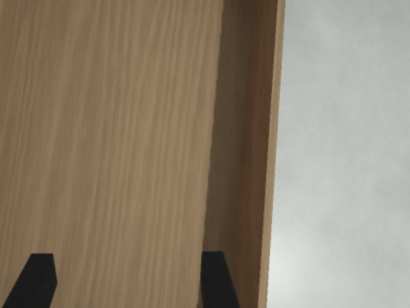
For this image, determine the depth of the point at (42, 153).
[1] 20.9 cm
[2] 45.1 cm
[1]
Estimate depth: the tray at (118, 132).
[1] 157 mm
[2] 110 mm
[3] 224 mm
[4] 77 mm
[3]
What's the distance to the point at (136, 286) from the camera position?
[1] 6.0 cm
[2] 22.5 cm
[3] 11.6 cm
[2]
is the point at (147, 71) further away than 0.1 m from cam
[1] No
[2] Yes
[2]
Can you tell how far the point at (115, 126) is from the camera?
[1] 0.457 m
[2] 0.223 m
[2]
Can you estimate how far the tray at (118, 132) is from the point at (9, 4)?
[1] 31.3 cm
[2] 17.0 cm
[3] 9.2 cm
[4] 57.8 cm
[3]
